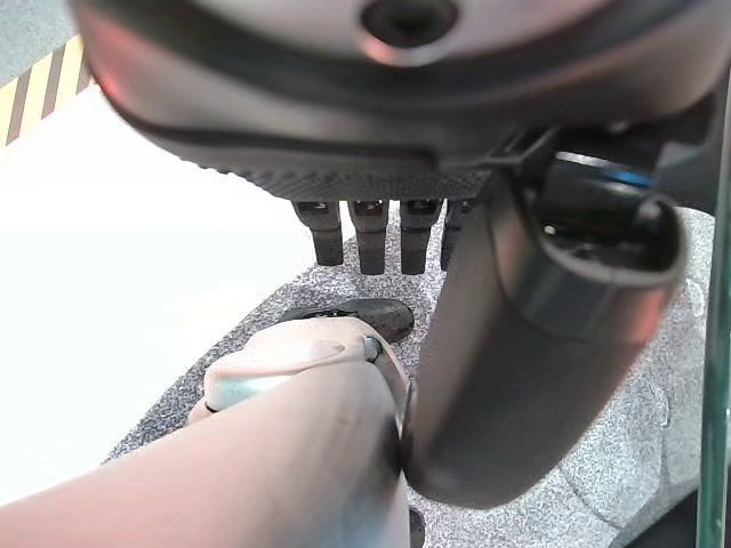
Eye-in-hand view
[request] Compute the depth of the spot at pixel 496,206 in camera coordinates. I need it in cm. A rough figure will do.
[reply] 6
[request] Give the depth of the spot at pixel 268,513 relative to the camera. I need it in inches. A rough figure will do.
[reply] 3
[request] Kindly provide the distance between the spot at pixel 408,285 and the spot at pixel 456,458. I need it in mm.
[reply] 427
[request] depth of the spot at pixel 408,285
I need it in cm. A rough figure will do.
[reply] 51
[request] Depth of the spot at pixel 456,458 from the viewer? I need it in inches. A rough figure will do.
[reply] 3
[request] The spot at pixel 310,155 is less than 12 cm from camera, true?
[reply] yes
